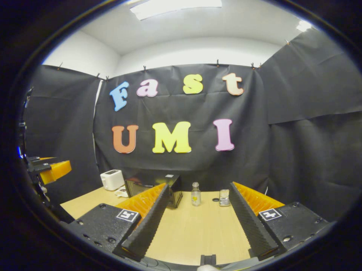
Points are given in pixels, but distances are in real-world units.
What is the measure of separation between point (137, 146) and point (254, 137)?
1.06 metres

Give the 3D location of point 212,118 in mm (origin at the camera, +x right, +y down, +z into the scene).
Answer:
(277, -175, 1037)

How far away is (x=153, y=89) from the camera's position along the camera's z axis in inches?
45.12

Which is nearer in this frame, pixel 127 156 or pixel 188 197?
pixel 188 197

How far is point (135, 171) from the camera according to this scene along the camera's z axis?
98.5cm

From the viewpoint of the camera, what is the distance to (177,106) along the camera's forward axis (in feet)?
3.60

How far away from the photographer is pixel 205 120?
1047 millimetres

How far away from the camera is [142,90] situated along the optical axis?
44.99 inches

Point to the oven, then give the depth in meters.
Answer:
(155, 178), 0.758 meters

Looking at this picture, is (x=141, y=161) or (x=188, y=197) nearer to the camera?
(x=188, y=197)

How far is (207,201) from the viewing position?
27.78 inches

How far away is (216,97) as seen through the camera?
104.9 centimetres

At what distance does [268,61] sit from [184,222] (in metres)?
1.66

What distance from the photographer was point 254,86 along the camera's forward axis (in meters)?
0.99

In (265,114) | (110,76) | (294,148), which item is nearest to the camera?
(294,148)

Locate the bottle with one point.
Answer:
(196, 194)

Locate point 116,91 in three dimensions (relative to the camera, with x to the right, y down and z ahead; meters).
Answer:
(-0.720, -0.546, 1.093)

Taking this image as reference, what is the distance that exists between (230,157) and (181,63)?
1311mm

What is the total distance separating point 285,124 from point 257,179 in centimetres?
61.3
